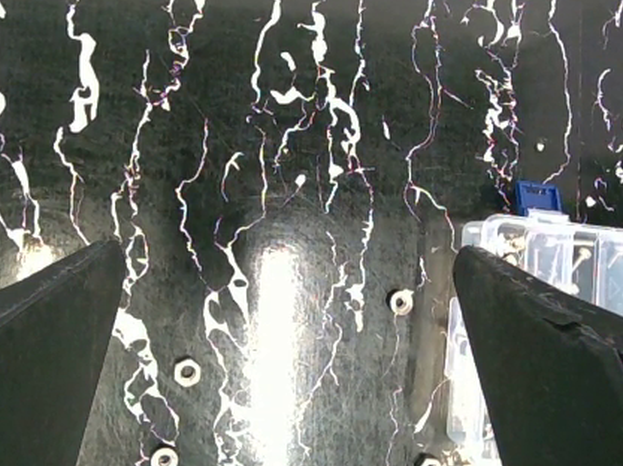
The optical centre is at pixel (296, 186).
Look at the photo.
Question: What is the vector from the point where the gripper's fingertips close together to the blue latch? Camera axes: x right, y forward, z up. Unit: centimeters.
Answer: [14.1, 18.8, 1.3]

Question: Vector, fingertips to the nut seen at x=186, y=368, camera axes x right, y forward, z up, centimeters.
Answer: [-5.6, 15.7, -7.7]

